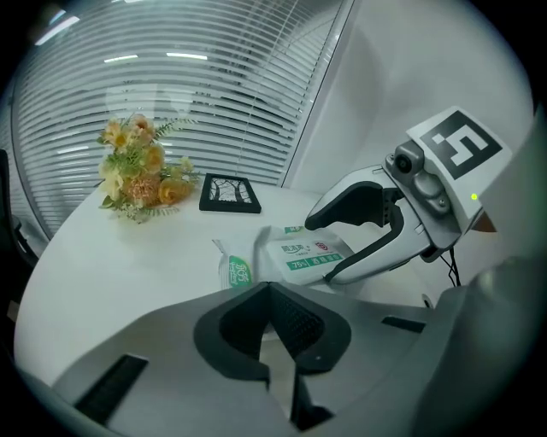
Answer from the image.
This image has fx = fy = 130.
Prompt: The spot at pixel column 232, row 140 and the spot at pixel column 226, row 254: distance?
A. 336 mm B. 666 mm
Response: A.

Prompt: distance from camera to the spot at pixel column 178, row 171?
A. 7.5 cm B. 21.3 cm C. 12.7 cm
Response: B.

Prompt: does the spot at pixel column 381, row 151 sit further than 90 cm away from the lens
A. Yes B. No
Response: B.

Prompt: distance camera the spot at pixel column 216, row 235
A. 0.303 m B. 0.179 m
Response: B.

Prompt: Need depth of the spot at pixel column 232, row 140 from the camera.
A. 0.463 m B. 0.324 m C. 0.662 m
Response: B.

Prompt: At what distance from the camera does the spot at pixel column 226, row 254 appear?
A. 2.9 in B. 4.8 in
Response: B.

